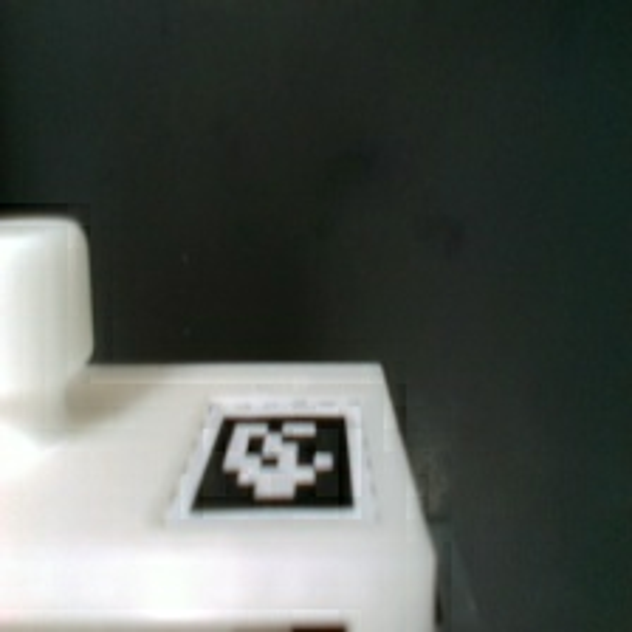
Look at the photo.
Is the spot at pixel [52, 136] located more distant from the camera compared to the spot at pixel [520, 585]?
no

i need the depth for the spot at pixel [574, 585]
approximately 14.9 cm

Need depth of the spot at pixel [464, 272] from the camera.
approximately 13.1 cm

Taking 8.7 cm as the threshold, is the spot at pixel [520, 244] beyond it from the camera?
yes

distance the spot at pixel [464, 272] and the spot at pixel [526, 399]
approximately 3.1 cm

Quick one: depth of the spot at pixel [176, 365]?
approximately 13.7 cm

Report the depth value at the spot at pixel [526, 399].
approximately 13.8 cm

